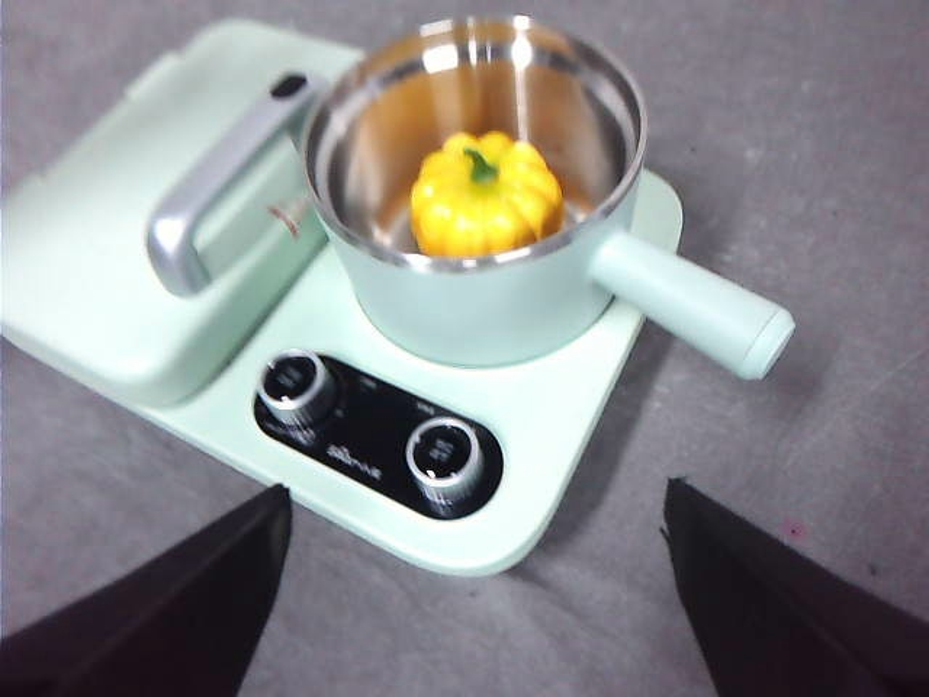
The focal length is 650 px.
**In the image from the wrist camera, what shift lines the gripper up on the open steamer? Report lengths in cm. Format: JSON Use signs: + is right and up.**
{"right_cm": -0.2, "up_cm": 0.1}

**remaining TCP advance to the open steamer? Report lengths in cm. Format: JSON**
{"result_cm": 15.6}

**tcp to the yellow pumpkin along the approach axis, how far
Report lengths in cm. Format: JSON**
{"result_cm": 22.7}

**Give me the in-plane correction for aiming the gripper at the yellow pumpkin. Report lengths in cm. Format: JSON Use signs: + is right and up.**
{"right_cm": 0.5, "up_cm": 2.5}

